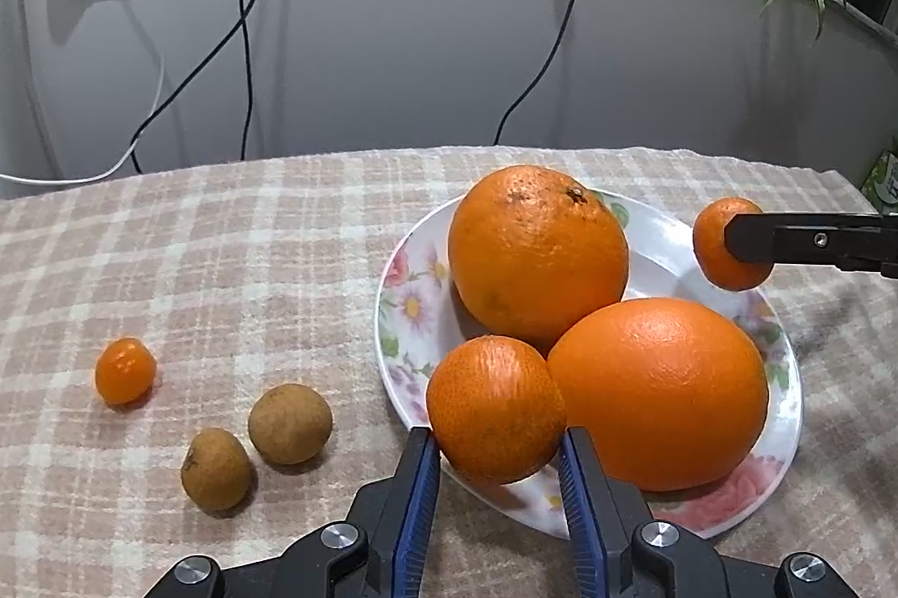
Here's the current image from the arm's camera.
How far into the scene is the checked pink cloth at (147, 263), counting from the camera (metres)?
Around 0.206m.
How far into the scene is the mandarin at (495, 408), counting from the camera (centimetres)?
Approximately 10.5cm.
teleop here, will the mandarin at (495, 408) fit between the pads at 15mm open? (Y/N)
N
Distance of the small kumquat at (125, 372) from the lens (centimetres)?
15.0cm.
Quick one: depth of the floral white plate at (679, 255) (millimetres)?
Estimated at 239mm.
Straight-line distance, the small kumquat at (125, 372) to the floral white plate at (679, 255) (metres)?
About 0.256m.
